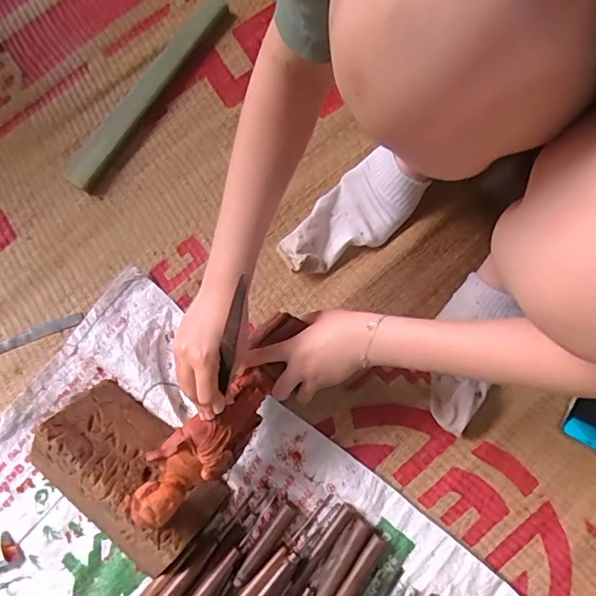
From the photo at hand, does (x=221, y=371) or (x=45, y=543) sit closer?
(x=221, y=371)

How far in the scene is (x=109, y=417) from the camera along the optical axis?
58.6cm

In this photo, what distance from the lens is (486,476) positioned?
0.604 metres

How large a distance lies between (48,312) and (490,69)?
0.606m

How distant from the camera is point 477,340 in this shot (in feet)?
1.402

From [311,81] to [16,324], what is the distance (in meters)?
0.485

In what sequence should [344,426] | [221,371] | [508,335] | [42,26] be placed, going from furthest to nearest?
[42,26]
[344,426]
[221,371]
[508,335]

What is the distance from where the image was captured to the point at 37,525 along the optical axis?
58.9 centimetres

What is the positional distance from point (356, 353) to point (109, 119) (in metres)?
0.467

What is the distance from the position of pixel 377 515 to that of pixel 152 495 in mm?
263

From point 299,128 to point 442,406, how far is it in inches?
14.36

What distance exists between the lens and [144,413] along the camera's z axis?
1.999 feet

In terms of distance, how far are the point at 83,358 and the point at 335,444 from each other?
1.081 feet

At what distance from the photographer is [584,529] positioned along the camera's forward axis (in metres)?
0.587

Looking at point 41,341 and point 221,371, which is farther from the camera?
point 41,341

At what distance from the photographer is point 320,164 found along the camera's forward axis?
0.675m

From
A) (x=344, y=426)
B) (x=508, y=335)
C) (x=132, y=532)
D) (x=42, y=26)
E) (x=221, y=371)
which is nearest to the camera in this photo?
(x=508, y=335)

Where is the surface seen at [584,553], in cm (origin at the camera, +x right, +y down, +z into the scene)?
(33.6, 29.9, 58.3)

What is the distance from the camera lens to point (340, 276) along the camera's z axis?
2.120 feet

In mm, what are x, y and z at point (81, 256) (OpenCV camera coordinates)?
(-286, -54, 657)

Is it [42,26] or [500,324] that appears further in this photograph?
[42,26]

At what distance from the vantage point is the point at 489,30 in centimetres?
18.9

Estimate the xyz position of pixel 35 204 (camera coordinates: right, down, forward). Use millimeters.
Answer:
(-352, -125, 664)
